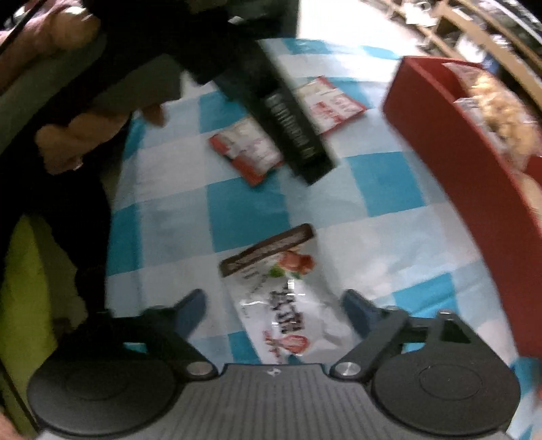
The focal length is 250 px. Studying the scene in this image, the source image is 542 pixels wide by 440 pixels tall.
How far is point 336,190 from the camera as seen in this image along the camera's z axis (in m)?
0.178

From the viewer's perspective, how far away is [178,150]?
0.638 ft

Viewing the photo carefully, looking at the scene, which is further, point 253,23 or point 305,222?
point 253,23

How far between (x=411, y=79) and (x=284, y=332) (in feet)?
0.719

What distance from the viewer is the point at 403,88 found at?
0.172 m

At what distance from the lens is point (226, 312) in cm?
15.1

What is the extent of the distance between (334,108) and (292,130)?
0.128 m

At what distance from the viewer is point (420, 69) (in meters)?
0.143

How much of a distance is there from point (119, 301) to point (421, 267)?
218mm

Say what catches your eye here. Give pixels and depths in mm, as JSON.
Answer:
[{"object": "white pouch", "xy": [288, 305], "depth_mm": 152}]

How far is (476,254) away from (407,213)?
7.7 cm

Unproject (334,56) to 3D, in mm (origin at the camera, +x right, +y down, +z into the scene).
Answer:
(75, -222, 248)

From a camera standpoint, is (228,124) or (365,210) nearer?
(365,210)

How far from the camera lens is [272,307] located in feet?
0.496

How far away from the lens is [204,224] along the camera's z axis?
6.73 inches

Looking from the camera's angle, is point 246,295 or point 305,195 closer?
point 246,295

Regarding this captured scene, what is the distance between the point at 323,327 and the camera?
14.6cm

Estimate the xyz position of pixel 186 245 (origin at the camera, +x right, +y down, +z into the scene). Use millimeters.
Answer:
(-59, 7, 166)
